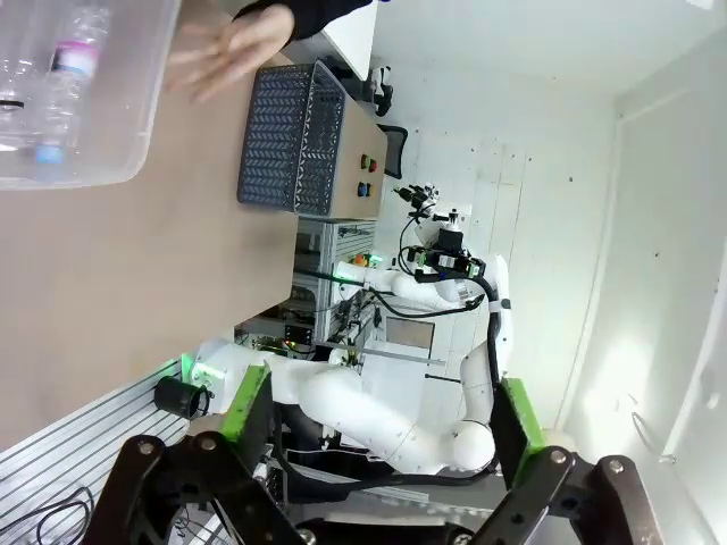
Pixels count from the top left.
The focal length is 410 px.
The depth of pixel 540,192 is 2.81 m.
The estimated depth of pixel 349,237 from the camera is 2.36 m.
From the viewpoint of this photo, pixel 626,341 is 2.27 m away.
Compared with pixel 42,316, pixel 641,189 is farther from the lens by 1.92 m.
